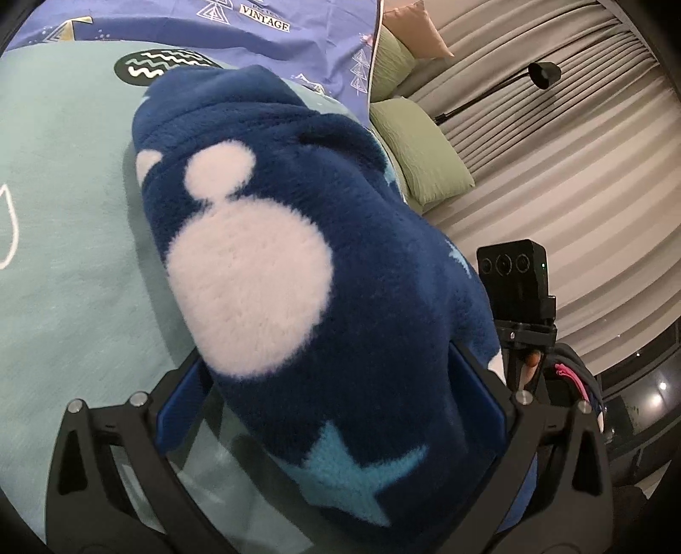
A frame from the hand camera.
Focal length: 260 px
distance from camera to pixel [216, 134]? 7.9 cm, roughly.
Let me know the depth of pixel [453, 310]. 9.5 cm.
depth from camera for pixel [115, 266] Looks like 8.5 cm.
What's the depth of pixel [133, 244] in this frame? Roughly 9.5 cm from the viewpoint.
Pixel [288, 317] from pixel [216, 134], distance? The distance is about 6.9 cm.
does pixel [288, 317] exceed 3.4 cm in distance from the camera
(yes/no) yes
